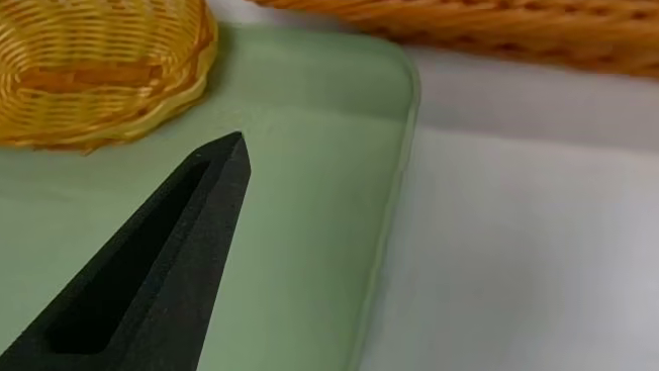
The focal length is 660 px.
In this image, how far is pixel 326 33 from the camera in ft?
1.15

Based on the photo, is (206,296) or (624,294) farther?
(624,294)

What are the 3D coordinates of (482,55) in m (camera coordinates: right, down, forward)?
(0.080, -0.068, 0.333)

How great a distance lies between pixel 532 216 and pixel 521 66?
8.3 cm

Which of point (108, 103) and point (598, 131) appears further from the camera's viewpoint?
point (108, 103)

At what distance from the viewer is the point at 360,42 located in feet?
1.13

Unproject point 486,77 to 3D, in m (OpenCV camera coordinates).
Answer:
(0.081, -0.056, 0.331)

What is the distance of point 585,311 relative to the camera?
27.4 cm

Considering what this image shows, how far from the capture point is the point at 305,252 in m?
0.32

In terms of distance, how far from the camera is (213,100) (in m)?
0.37

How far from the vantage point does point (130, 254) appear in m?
0.09

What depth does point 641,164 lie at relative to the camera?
0.952 ft

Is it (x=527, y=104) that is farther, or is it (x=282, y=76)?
(x=282, y=76)

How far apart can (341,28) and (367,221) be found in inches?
4.54

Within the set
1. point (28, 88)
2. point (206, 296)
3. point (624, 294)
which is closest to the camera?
point (206, 296)

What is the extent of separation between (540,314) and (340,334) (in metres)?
0.09

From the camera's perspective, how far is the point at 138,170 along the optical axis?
36.7 centimetres

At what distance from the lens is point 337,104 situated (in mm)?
347

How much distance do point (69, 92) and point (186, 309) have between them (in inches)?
12.46

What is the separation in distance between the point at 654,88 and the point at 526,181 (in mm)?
80

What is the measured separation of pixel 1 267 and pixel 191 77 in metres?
0.14

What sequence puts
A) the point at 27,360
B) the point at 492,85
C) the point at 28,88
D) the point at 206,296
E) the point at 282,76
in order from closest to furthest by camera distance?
the point at 27,360 < the point at 206,296 < the point at 492,85 < the point at 282,76 < the point at 28,88

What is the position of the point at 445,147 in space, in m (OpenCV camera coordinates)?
(0.058, -0.019, 0.323)
